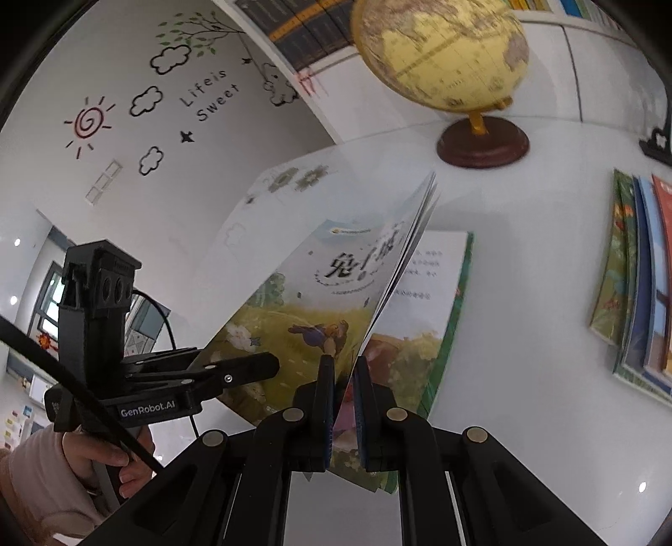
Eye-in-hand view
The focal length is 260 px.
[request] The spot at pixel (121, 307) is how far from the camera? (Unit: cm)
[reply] ~14.0 centimeters
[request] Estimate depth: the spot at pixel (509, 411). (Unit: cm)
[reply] ~13.4 centimeters
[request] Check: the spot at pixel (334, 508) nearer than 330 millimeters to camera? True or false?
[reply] True
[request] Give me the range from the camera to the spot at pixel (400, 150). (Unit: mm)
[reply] ~360 millimeters
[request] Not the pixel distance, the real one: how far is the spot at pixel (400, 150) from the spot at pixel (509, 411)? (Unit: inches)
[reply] ~15.2 inches
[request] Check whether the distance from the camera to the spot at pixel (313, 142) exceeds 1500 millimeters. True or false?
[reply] True
